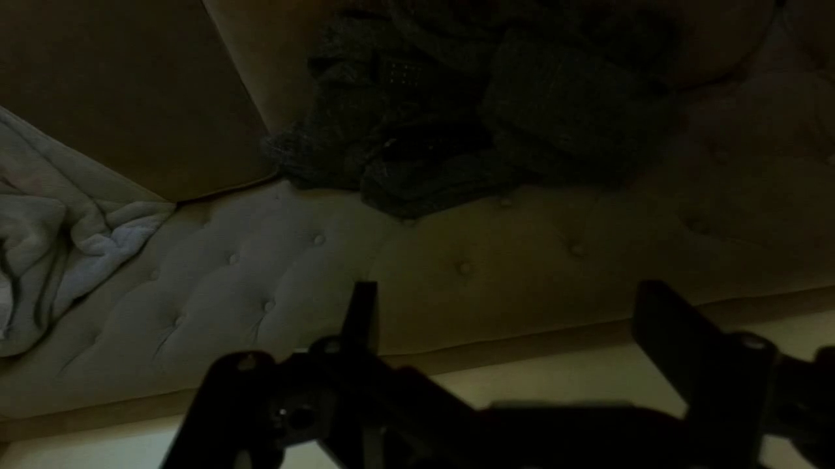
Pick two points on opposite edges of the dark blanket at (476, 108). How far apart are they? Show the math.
Real size ~ 48.3 cm
Endpoints: (312, 108), (672, 108)
Size in the image = 672 - 312 = 360 px
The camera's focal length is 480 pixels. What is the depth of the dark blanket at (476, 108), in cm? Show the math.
Distance from the camera = focal length * real size / size in the image = 480 * 48.3 / 360 = 64.4 cm
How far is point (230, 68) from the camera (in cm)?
77.9
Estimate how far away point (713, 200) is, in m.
0.667
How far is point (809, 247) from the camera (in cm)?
59.4
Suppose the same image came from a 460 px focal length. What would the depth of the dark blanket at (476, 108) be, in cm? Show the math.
Distance from the camera = focal length * real size / size in the image = 460 * 48.3 / 360 = 61.7 cm
